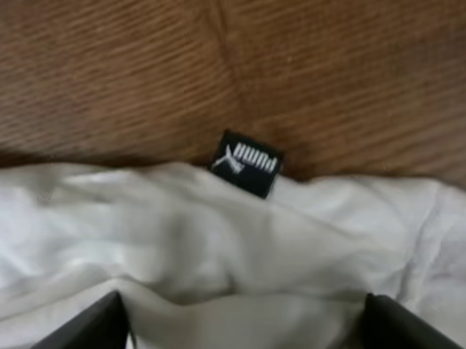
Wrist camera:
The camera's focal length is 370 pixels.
Give me the fingertip distance to the white cloth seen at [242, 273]. Reply in plain English.
=> 1.0cm in a straight line.
